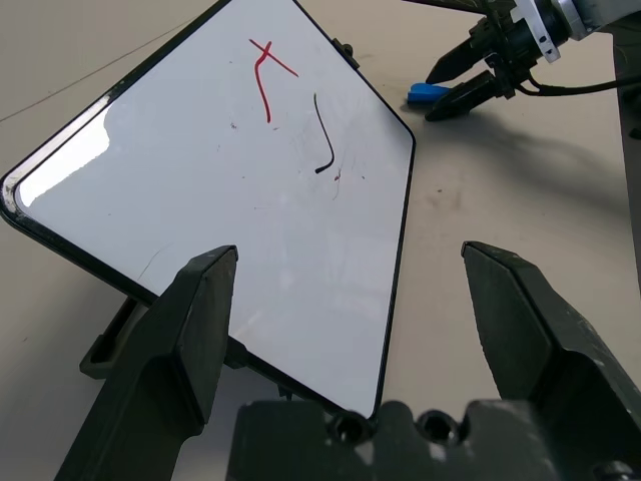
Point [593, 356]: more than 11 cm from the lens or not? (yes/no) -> No.
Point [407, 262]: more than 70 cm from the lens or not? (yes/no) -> No.
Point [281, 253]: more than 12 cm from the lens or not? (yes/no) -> Yes.
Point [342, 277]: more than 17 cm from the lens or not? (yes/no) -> Yes.
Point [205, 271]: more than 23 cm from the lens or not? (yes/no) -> No.
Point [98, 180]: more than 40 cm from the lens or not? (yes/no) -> No.
